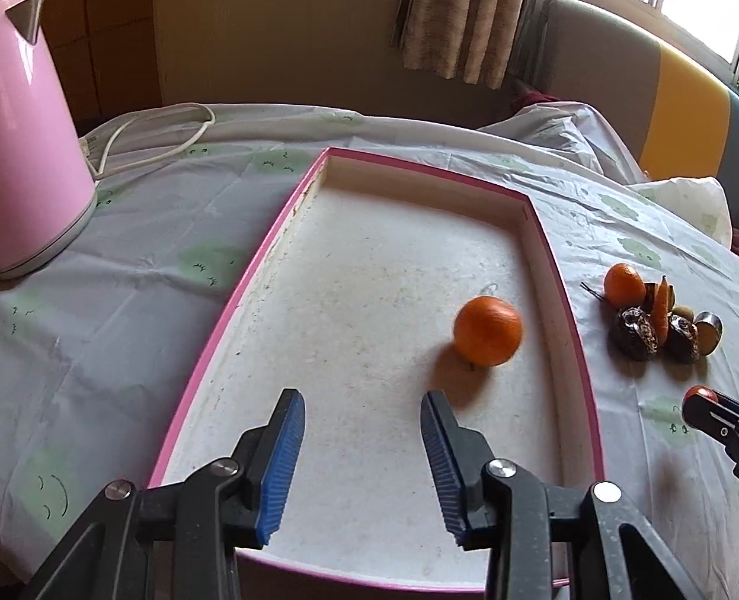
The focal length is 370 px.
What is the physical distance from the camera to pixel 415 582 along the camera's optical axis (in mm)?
117

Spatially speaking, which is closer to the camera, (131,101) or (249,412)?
(249,412)

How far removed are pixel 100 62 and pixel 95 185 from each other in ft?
3.682

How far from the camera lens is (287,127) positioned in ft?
1.206

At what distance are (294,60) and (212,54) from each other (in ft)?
1.202

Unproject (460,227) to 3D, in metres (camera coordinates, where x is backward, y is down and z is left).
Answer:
(-0.291, -0.060, -0.076)

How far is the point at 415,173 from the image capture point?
0.971ft

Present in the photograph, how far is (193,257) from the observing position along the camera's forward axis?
231 millimetres

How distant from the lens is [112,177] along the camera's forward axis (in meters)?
0.305

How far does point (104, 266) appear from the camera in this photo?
21.9cm

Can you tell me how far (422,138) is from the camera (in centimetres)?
39.2

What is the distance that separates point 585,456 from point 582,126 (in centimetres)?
79.7

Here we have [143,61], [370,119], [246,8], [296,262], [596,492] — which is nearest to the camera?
[596,492]

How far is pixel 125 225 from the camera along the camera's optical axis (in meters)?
0.254

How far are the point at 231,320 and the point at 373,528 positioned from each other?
11.7 cm

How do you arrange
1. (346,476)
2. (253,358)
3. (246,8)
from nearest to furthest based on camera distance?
(346,476) → (253,358) → (246,8)

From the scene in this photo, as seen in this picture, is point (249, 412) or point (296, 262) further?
point (296, 262)

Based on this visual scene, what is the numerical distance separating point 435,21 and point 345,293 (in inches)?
39.13

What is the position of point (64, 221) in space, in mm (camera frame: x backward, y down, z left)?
(-220, -66, 253)

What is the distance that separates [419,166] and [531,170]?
18.9 cm

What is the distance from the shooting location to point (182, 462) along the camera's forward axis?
0.425 feet

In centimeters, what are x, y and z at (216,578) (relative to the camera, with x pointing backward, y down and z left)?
(-4.5, 4.8, 2.6)

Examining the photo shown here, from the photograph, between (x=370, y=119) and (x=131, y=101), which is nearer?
(x=370, y=119)
